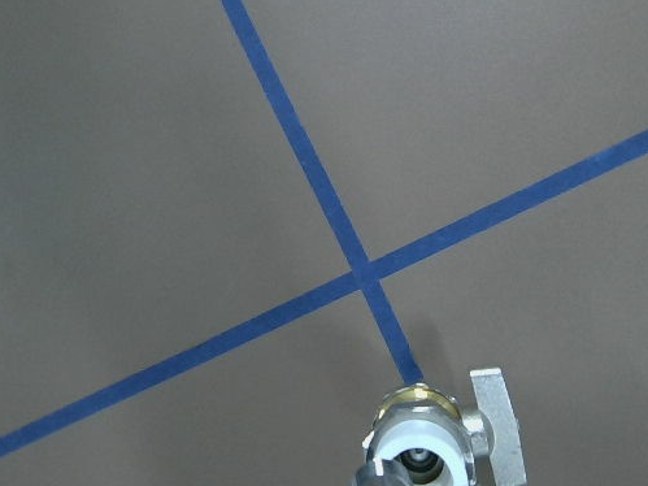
measured depth of the surface at (348, 134): 30.3 cm
the surface at (594, 430) z-depth: 27.8 cm
the surface at (170, 390) camera distance: 31.7 cm
3D dist the surface at (170, 390) to the surface at (348, 134): 16.2 cm
depth of the surface at (355, 322): 30.0 cm
depth to the surface at (229, 294): 31.3 cm
